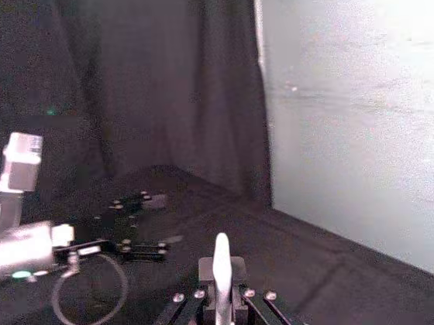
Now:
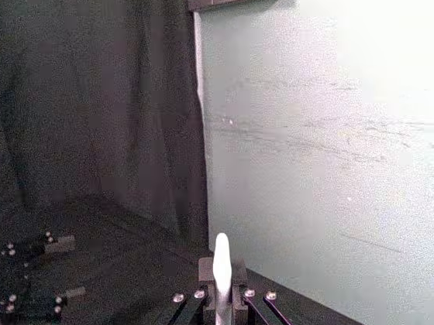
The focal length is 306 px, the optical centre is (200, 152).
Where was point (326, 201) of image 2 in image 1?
[399, 164]
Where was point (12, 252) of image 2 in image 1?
[119, 206]
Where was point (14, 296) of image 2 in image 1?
[128, 240]
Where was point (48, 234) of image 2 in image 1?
[143, 192]
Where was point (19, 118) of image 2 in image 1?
[99, 95]
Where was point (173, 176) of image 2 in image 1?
[237, 144]
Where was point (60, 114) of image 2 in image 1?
[132, 89]
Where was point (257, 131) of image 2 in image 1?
[323, 95]
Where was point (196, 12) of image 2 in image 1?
out of view
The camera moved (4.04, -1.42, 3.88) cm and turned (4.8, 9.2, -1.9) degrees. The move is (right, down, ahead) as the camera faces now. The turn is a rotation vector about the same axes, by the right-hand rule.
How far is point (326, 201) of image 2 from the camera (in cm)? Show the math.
Match in image 1: (399, 164)
Lens distortion: small
Corrected for the turn = (399, 164) rotated by (-4.8, -9.2, 1.9) degrees = (335, 193)
Shift in x = 335 − 326 = 9 px, too small to triangulate
Estimated depth ≈ 70.1 cm
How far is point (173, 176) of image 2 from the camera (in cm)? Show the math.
Match in image 1: (237, 144)
Lens distortion: small
Corrected for the turn = (237, 144) rotated by (-4.8, -9.2, 1.9) degrees = (187, 170)
Shift in x = 187 − 173 = 14 px
Pixels from centre = 187 − 200 = -13 px
Depth = (focal length × move right − pixels from centre × move ahead) ÷ shift = (306 × 4.04 − (-13) × 3.88) ÷ 14 = (1236.24 − (-50.44)) ÷ 14 = 1286.68 ÷ 14 = 91.9 cm
